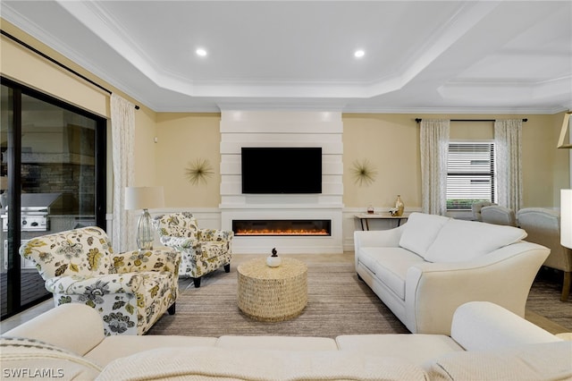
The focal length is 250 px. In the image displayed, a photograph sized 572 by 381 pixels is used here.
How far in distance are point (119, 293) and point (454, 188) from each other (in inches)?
221

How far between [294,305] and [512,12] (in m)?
3.28

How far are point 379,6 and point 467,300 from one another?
2.72 meters

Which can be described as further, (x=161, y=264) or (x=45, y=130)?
(x=45, y=130)

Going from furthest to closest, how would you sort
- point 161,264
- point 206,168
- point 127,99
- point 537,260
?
point 206,168 > point 127,99 > point 161,264 > point 537,260

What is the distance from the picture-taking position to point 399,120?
490 cm

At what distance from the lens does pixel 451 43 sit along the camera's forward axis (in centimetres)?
272

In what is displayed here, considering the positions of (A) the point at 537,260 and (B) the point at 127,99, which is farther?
(B) the point at 127,99

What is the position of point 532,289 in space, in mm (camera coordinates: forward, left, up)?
(2963, -2912, -1168)

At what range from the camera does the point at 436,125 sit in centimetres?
484

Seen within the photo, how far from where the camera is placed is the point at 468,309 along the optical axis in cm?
115

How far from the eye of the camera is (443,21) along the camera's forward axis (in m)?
2.67

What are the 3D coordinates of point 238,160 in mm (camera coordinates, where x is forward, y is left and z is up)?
(4734, 904, 566)

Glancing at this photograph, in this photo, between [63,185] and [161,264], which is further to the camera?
[63,185]

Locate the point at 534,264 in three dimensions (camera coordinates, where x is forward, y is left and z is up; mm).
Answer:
(1808, -1796, -532)

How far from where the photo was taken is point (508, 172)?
4.86 meters

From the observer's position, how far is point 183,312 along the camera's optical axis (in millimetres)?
2416

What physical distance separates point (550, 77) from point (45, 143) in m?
7.34

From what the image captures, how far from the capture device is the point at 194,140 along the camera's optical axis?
482cm

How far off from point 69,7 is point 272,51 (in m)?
2.05

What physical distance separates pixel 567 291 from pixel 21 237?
5626mm

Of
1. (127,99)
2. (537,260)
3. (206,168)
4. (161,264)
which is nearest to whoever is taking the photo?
(537,260)

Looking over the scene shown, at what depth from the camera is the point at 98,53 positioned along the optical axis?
2.88m
